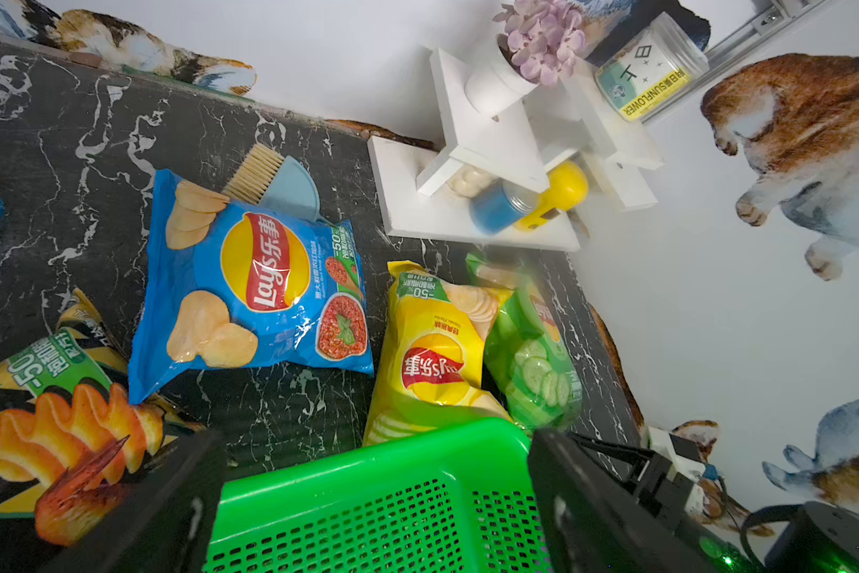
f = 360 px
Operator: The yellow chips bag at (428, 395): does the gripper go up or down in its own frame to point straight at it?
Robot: down
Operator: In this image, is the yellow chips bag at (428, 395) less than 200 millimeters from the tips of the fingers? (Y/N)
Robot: N
